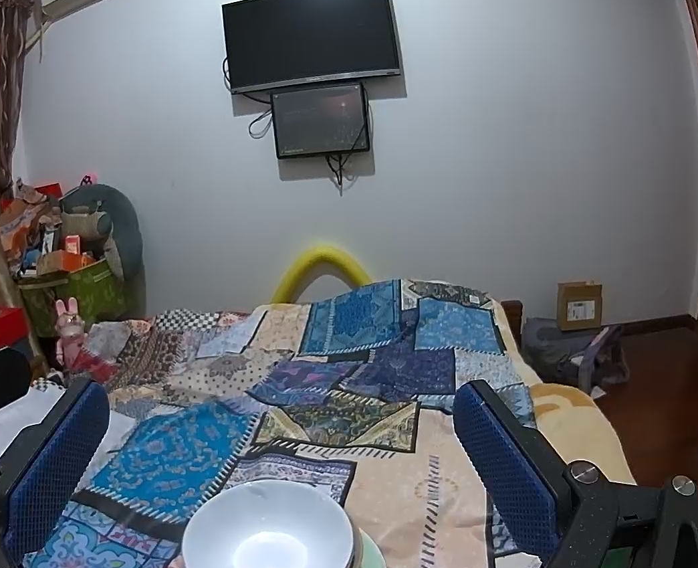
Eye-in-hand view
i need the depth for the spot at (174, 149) Around 174 cm.
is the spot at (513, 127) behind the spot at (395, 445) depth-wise yes
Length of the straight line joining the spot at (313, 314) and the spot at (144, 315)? Approximately 131 cm.
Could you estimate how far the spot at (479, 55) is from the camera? 154 cm.
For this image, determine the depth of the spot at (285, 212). 180 cm.
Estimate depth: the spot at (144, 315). Maybe 199 cm.
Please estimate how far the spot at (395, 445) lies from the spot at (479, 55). The distance is about 165 cm.
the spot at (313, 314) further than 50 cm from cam yes
